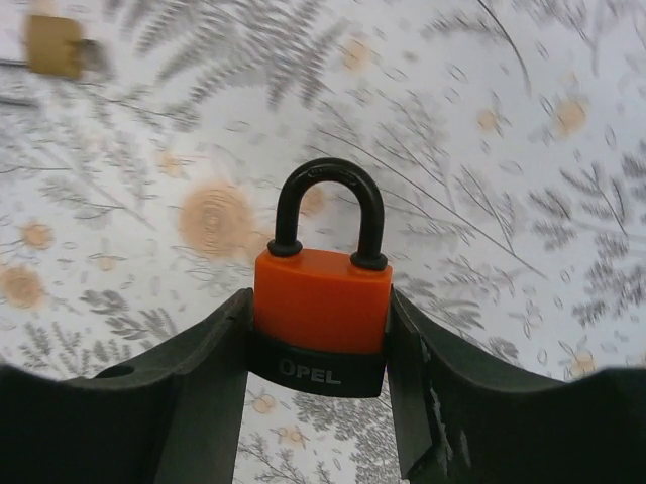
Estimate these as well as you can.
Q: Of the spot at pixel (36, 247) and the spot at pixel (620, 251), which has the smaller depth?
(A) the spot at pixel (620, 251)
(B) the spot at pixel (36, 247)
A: (A)
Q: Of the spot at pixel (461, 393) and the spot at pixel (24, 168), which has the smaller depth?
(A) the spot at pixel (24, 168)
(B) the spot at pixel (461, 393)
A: (B)
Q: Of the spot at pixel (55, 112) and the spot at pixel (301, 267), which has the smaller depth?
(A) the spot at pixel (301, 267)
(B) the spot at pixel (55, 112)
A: (A)
